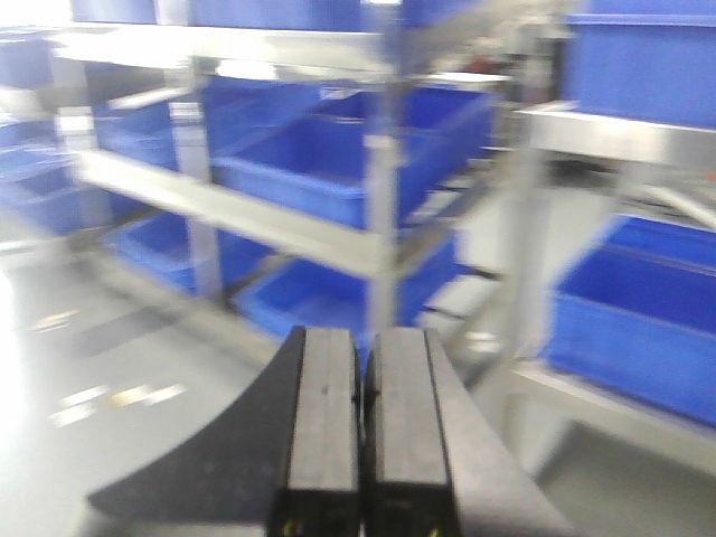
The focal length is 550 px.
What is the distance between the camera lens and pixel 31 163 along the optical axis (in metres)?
2.67

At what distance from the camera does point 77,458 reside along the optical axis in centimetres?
134.9

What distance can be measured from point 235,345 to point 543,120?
1101 mm

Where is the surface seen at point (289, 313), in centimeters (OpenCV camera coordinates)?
(-17.5, 21.8, 168.7)

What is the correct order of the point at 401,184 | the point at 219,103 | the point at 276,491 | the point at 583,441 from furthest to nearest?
the point at 219,103 → the point at 583,441 → the point at 401,184 → the point at 276,491

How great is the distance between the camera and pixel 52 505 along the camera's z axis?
1214 millimetres

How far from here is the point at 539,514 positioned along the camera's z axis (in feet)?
0.21

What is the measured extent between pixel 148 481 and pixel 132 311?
210.8 cm

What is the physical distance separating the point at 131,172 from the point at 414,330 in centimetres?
179.9

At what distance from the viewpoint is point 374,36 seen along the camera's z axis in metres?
1.01

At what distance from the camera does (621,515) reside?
1241 millimetres

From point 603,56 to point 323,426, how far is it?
0.95 meters

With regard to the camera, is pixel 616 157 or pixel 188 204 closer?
pixel 616 157

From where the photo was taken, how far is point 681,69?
82.1cm

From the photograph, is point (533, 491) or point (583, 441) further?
point (583, 441)

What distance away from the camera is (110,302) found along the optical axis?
208.3 cm

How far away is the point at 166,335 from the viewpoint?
6.140 feet

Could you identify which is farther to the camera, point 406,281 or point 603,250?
point 406,281

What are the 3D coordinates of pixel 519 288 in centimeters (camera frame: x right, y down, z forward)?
(31.9, 8.4, 102.2)

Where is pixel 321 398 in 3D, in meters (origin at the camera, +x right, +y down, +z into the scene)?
(-0.004, 0.024, 0.087)

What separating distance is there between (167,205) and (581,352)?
47.48 inches

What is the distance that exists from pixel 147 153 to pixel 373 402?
5.596 ft

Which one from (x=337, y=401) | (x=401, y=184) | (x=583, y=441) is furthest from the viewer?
(x=583, y=441)
